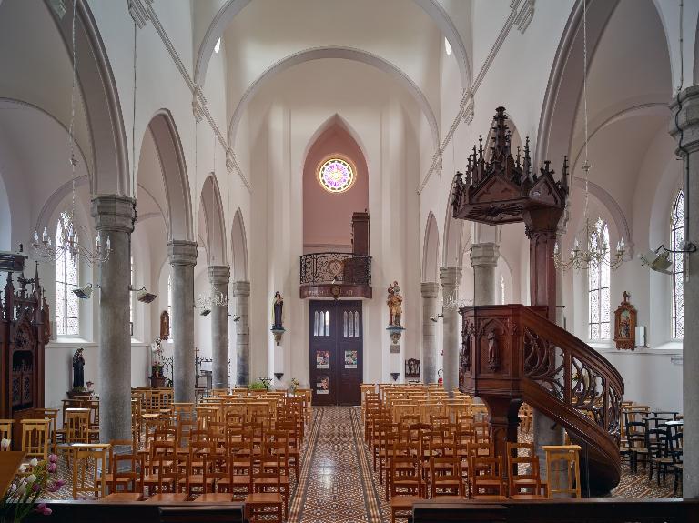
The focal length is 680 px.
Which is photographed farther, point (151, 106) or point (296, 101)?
point (296, 101)

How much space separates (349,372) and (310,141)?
9.40 metres

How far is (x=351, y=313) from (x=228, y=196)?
7.80 metres

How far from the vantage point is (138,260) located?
86.6ft

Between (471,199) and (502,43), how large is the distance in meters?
4.94

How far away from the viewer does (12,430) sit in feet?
41.2

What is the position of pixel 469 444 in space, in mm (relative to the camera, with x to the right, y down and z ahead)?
(1511, 2309, 8539)

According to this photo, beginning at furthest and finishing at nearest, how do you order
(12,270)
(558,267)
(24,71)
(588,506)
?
(12,270) > (24,71) > (558,267) > (588,506)

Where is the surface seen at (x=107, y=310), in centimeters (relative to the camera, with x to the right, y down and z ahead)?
(-403, 82, 1127)

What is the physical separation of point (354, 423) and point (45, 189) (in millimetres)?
10860

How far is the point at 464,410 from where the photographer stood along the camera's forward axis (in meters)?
14.2

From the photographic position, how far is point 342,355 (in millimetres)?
26844

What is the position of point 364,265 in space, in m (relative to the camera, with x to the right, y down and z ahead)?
(0.59, 0.14, 26.59)

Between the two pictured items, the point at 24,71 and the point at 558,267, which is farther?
the point at 24,71

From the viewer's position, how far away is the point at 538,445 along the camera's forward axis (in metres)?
10.7

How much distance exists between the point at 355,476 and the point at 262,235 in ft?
52.7

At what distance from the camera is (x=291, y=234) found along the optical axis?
26906mm

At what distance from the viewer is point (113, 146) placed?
11.3 metres

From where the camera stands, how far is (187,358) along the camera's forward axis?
15914 mm

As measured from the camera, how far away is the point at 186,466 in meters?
8.32

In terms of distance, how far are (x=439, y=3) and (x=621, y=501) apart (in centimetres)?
1465

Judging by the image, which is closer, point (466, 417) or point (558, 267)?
point (558, 267)

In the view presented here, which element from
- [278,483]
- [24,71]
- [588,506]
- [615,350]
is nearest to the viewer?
[588,506]
